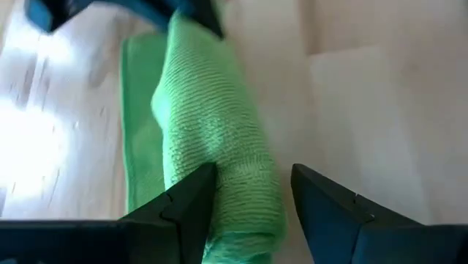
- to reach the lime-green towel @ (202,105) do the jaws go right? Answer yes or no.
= No.
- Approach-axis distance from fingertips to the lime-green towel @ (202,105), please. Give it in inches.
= 0.6
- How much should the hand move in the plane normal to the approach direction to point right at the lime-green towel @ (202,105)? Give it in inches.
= left by 1.0, up by 1.1
